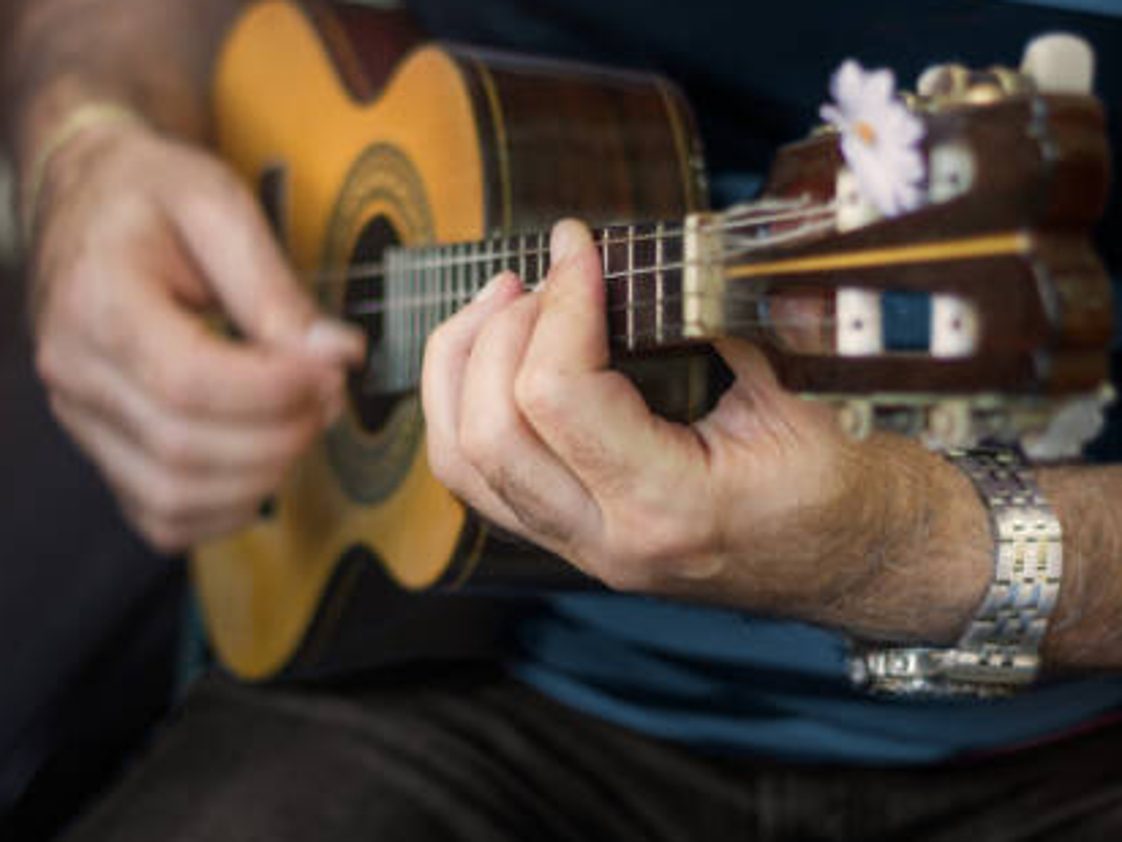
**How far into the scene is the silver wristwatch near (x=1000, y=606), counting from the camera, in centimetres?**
Roughly 66.2 centimetres from the viewpoint.

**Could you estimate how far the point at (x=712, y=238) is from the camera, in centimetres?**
Around 59.8 centimetres.

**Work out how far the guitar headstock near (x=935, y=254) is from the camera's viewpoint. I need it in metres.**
Looks like 0.530 metres.

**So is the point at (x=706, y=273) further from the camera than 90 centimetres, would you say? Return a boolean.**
False

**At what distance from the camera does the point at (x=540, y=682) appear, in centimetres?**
87.2 centimetres from the camera.

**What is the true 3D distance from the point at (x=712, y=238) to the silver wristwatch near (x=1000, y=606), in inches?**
Approximately 6.4 inches.

